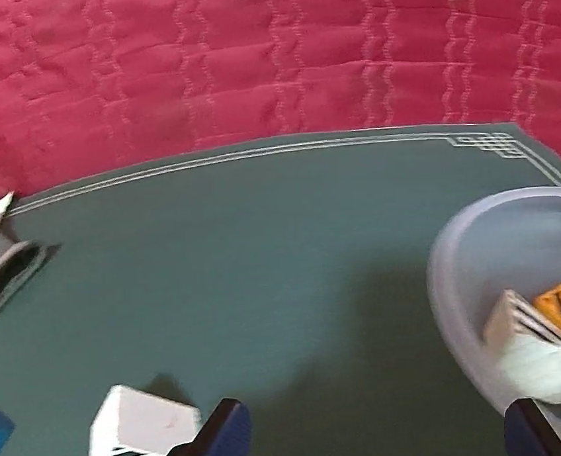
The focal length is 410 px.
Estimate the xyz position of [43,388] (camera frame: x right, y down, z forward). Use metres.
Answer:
(-0.146, 0.084, 0.199)

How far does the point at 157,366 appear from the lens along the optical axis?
0.20 metres

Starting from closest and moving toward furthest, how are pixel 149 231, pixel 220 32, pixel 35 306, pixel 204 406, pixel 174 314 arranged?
pixel 204 406, pixel 174 314, pixel 35 306, pixel 149 231, pixel 220 32

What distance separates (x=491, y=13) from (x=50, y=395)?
53.8cm

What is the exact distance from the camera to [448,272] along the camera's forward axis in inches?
7.12

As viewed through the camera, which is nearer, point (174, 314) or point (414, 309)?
point (414, 309)

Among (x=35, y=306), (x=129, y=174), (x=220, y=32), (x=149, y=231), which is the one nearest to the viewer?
(x=35, y=306)

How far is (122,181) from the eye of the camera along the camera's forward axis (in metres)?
0.41

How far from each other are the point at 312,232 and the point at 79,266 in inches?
7.30

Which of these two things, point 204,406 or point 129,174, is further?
point 129,174

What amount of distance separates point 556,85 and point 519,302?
42.5cm

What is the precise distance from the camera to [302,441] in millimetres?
156

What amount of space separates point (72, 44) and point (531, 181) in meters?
0.49

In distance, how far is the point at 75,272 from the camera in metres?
0.29

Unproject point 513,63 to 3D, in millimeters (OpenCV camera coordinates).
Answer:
(268, -216, 415)

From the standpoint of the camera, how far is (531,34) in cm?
39.4

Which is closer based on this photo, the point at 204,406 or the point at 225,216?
the point at 204,406

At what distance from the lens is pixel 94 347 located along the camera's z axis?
22.2 centimetres

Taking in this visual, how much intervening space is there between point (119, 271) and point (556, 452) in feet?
0.92

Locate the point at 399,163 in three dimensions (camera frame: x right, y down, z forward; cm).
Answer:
(10.7, -6.1, 36.3)

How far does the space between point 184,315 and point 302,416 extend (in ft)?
0.33

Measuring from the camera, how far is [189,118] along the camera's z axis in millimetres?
434

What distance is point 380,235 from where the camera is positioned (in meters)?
0.27
